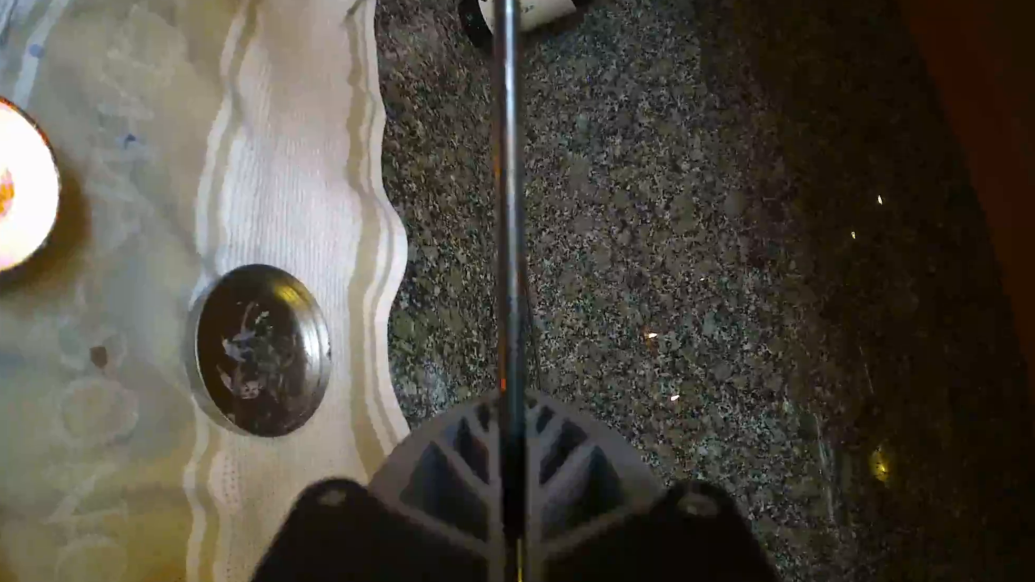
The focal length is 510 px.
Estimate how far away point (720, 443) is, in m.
0.467
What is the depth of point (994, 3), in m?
0.294
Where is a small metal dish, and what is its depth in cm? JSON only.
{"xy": [263, 342], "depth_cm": 24.3}
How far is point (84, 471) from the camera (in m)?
0.157
